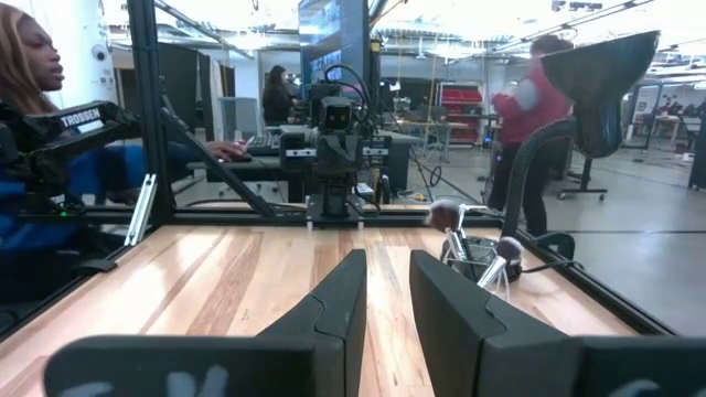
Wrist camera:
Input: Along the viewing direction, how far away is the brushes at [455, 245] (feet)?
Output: 1.5
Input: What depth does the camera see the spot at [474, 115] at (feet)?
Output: 15.2
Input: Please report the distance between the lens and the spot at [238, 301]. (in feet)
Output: 1.5
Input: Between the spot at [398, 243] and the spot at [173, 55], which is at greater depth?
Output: spot at [173, 55]
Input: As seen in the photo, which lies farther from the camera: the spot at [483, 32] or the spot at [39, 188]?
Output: spot at [483, 32]
